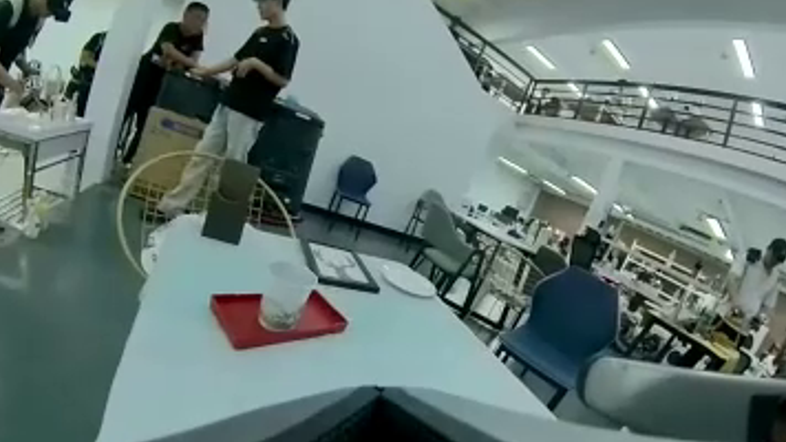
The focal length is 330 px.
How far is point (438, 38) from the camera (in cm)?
355.2
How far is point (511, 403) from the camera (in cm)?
48.2
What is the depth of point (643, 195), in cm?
409.3
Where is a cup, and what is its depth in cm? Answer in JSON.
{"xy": [290, 283], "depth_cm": 42.3}
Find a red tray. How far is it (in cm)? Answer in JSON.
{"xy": [235, 310], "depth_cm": 45.8}
